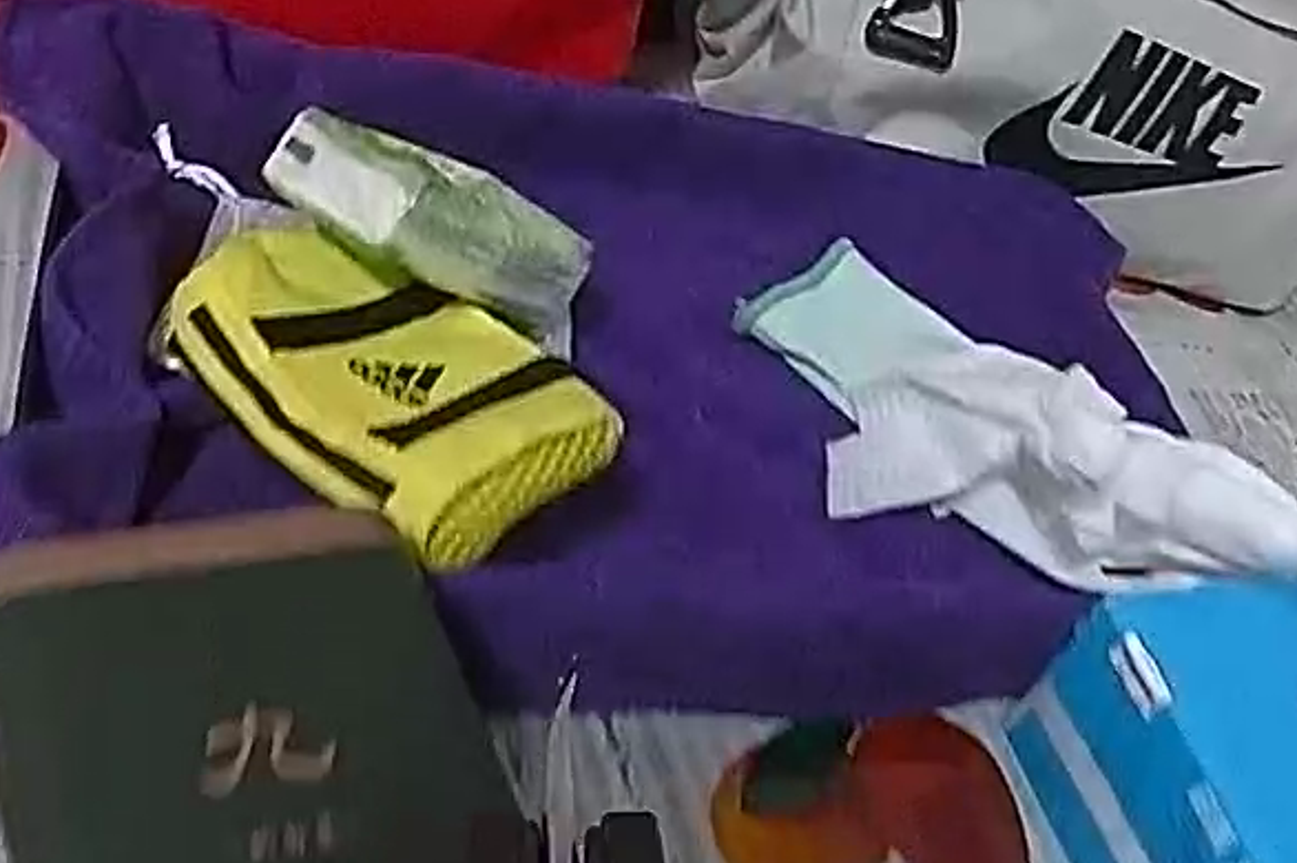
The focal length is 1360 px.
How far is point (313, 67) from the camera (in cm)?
39.7
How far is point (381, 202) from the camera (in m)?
0.306
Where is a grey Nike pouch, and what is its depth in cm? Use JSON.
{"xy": [1083, 7], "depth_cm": 44.1}
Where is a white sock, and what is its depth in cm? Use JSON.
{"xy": [1041, 430], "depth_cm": 34.8}
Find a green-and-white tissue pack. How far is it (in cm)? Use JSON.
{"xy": [428, 211], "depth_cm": 30.8}
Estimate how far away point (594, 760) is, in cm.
29.6
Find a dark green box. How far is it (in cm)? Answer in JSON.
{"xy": [240, 850], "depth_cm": 19.0}
